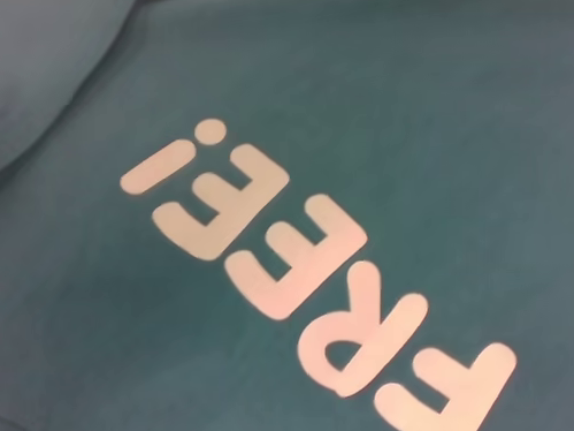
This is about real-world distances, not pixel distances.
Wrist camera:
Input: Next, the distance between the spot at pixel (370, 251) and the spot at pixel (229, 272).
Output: 5.7 centimeters
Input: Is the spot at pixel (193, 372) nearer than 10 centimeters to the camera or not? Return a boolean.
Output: false
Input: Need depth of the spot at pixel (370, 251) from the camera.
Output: 27.9 centimeters
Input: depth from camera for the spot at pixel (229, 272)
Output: 28.0 centimeters
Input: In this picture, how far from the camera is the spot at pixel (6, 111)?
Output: 32.2 centimeters
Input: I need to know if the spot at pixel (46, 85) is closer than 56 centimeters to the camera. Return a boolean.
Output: true
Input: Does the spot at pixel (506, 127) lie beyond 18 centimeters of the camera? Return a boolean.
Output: true
